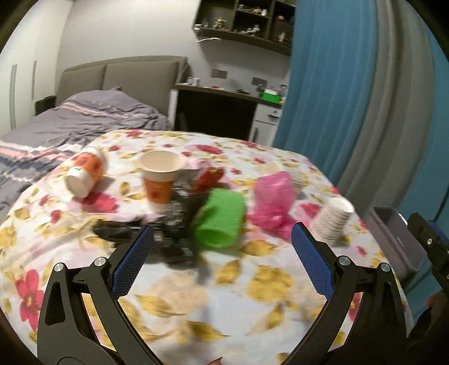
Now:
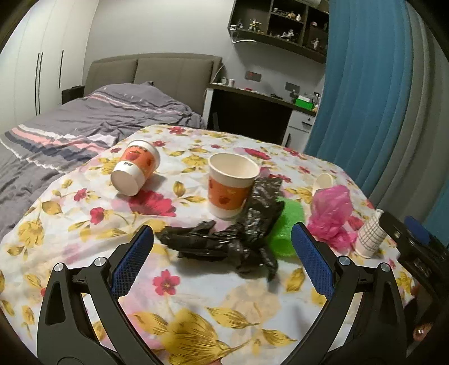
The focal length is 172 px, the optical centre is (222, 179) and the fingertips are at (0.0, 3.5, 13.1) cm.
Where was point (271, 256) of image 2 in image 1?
[191, 246]
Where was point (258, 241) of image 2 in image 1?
[181, 232]
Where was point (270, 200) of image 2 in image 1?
[191, 191]
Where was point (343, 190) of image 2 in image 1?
[282, 177]
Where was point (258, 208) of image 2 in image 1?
[179, 199]
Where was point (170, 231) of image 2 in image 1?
[101, 223]
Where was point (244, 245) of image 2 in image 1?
[167, 235]
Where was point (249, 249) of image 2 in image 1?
[171, 239]
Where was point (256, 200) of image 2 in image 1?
[176, 192]
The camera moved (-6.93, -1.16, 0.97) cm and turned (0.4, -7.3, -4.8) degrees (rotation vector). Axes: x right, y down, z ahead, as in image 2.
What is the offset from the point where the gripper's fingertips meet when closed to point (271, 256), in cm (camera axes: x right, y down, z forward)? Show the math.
In image 1: (191, 246)
Lens distortion: too large to triangulate
Depth ≈ 16.7 cm
Right of the camera ≈ 5.2 cm
Down from the camera ≈ 8.4 cm
Offset = (right, down, depth) - fingertips = (5.2, 8.4, 16.7) - (0.0, 3.5, 13.1) = (5.2, 4.9, 3.6) cm
Between the fingers? no
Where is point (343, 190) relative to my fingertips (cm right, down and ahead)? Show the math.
In image 1: (282, 177)
Lens distortion: too large to triangulate
Depth ≈ 21.9 cm
Right of the camera ≈ 18.9 cm
Down from the camera ≈ 1.8 cm
Offset = (right, down, depth) - fingertips = (18.9, 1.8, 21.9) - (0.0, 3.5, 13.1) = (18.9, -1.7, 8.8) cm
Between the fingers? no
